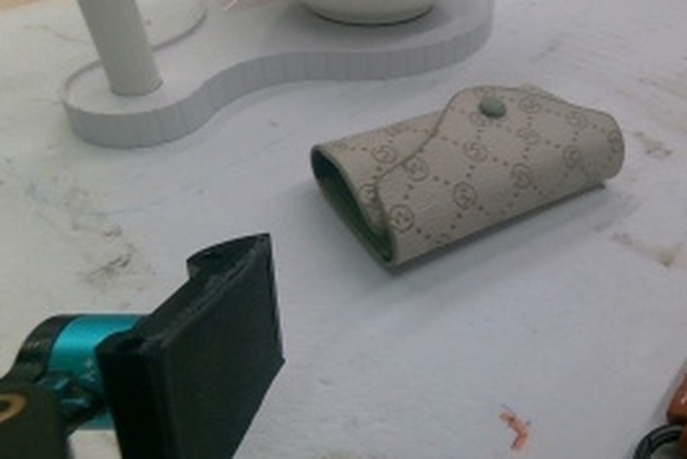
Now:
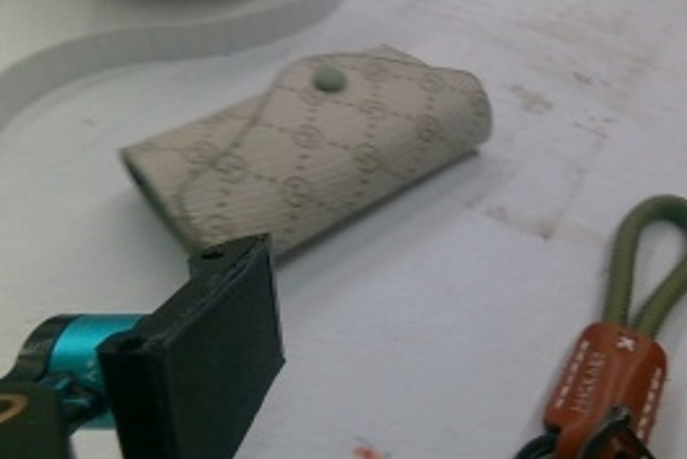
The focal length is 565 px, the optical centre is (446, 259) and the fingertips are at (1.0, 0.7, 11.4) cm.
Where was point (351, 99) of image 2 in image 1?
[510, 125]
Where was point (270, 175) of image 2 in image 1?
[446, 178]
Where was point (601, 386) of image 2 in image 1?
out of view
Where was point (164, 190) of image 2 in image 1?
[356, 181]
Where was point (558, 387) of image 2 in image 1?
[681, 388]
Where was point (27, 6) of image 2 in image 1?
[228, 26]
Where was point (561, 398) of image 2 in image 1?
[685, 396]
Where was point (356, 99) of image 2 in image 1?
[514, 126]
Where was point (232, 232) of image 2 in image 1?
[411, 220]
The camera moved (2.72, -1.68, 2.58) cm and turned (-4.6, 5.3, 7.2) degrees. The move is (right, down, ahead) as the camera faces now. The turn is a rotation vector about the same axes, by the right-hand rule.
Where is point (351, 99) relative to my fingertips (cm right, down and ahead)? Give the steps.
Match in image 1: (510, 125)
Lens distortion: small
With the camera's turn undone = (510, 125) rotated by (4.6, -5.3, -7.2) degrees = (438, 73)
Parallax in x = 438 − 351 = 87 px
Pixels from centre = 438 − 446 = -8 px
Depth = (focal length × move right − pixels from centre × move ahead) ÷ parallax = (565 × 2.72 − (-8) × 2.58) ÷ 87 = (1536.8 − (-20.64)) ÷ 87 = 1557.44 ÷ 87 = 17.9 cm
Right of the camera = (x − centre x) × depth ÷ focal length = (351 − 446) × 17.9 ÷ 565 = -3.0 cm
Down from the camera = (y − centre y) × depth ÷ focal length = (99 − 259) × 17.9 ÷ 565 = -5.1 cm
From the fingertips = (right, down, depth) − fingertips = (-3.0, -5.1, 17.9) − (1.0, 0.7, 11.4) = (-4.0, -5.8, 6.5) cm
If I closed now, would that point be between the fingertips? no
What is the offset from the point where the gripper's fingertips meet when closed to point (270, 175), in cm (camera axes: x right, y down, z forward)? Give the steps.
Match in image 1: (446, 178)
Lens distortion: small
With the camera's turn undone = (446, 178) rotated by (4.6, -5.3, -7.2) degrees = (380, 135)
Parallax in x = 380 − 270 = 110 px
Pixels from centre = 380 − 446 = -66 px
Depth = (focal length × move right − pixels from centre × move ahead) ÷ parallax = (565 × 2.72 − (-66) × 2.58) ÷ 110 = (1536.8 − (-170.28)) ÷ 110 = 1707.08 ÷ 110 = 15.5 cm
Right of the camera = (x − centre x) × depth ÷ focal length = (270 − 446) × 15.5 ÷ 565 = -4.8 cm
Down from the camera = (y − centre y) × depth ÷ focal length = (175 − 259) × 15.5 ÷ 565 = -2.3 cm
From the fingertips = (right, down, depth) − fingertips = (-4.8, -2.3, 15.5) − (1.0, 0.7, 11.4) = (-5.8, -3.0, 4.1) cm
If I closed now, would that point be between the fingertips? no
